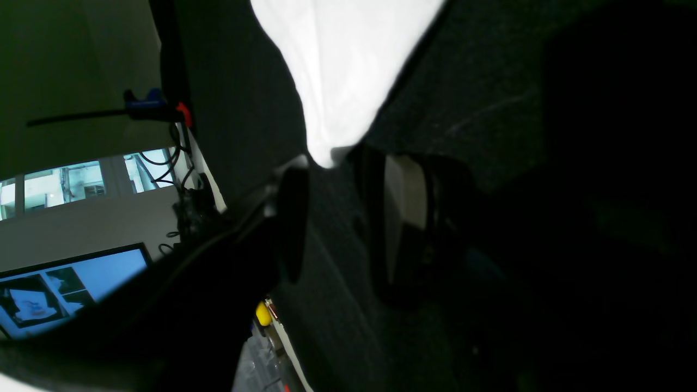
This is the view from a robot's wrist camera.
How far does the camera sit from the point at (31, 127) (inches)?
About 21.2 in from the camera.
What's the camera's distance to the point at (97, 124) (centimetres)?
60.0 cm, roughly.
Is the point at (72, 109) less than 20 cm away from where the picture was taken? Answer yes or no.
No.
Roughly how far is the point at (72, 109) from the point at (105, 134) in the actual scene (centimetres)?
About 6.9 cm.
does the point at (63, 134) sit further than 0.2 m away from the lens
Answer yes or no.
Yes.
